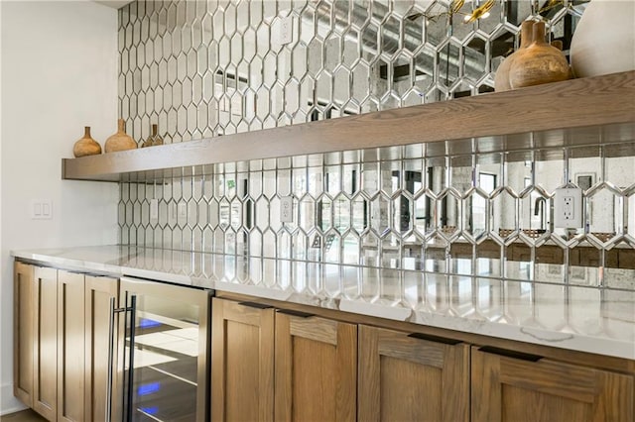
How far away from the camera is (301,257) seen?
2.27 metres

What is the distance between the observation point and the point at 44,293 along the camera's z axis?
2.46 meters

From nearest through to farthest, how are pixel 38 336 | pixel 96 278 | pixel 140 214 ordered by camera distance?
pixel 96 278 → pixel 38 336 → pixel 140 214

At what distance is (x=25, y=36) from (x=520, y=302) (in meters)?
2.90

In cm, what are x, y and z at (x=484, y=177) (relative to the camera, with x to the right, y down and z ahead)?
(57, -11, 175)

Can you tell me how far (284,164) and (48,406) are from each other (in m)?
1.64

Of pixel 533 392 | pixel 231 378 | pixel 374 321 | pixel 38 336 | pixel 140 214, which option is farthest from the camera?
pixel 140 214

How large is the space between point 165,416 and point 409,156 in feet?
4.26

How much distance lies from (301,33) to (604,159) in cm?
134

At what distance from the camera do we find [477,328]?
107 cm

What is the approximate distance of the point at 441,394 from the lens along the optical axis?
1139mm

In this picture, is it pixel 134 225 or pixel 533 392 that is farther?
pixel 134 225

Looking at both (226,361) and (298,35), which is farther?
(298,35)

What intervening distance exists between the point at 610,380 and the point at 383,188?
1.19m

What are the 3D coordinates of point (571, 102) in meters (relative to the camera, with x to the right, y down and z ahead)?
(0.58, -0.25, 1.18)

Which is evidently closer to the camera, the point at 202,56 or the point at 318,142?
the point at 318,142

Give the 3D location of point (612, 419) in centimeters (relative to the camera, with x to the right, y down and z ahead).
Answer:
(52, 37, 91)

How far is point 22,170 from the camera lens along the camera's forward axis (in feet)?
9.25

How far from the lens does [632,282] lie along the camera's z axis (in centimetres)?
145

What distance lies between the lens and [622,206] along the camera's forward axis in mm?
1472

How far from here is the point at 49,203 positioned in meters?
2.92

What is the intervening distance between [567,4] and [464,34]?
33 cm

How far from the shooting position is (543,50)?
51.5 inches
